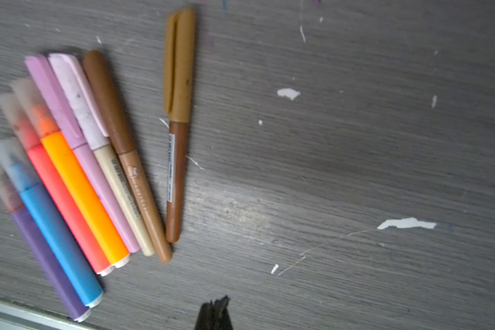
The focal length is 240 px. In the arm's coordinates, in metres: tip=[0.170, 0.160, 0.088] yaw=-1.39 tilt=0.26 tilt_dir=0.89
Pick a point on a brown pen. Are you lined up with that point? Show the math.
Brown pen: pixel (108, 102)
Going straight down, the gripper lands at: (231, 220)
Gap right in the image ≈ -0.076 m
Gap up in the image ≈ 0.076 m
Image right, in the arm's axes = (cos(yaw), sin(yaw)) = (cos(-1.39), sin(-1.39)) = (0.180, -0.984)
Image up, in the arm's axes = (-sin(yaw), cos(yaw)) = (0.984, 0.180)
Move = gap right · image right + gap up · image up = -0.076 · (0.180, -0.984) + 0.076 · (0.984, 0.180) = (0.061, 0.088) m
New position = tip + move = (0.170, 0.160) + (0.061, 0.088) = (0.231, 0.248) m
Distance to move = √(0.061² + 0.088²) = 0.107 m
Lined up (within 0.02 m)? 0.107 ≥ 0.02, so no
